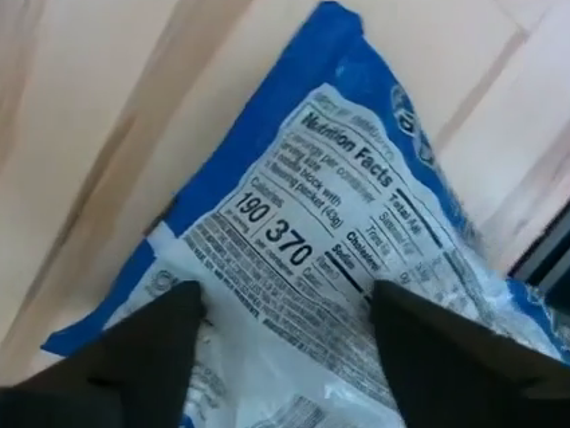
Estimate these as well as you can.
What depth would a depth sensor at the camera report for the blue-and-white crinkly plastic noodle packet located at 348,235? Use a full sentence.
Relative to the camera, the blue-and-white crinkly plastic noodle packet located at 348,235 sits at a depth of 10.2 centimeters.
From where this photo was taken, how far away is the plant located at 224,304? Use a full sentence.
This image doesn't seem to have a plant in it.
